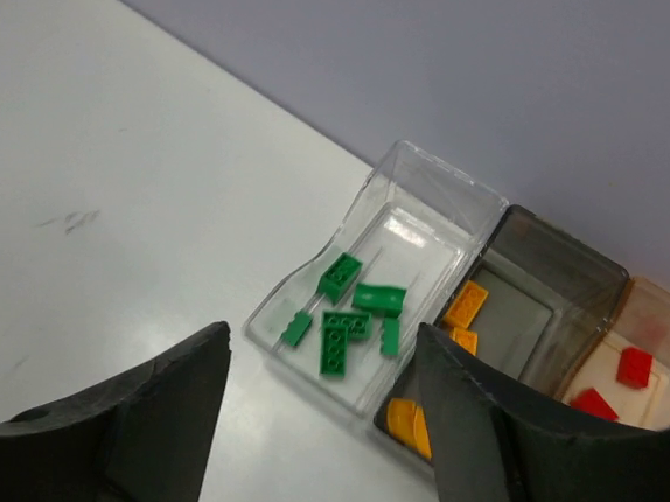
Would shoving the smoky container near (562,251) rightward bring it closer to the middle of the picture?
no
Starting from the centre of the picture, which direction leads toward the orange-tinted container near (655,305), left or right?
right
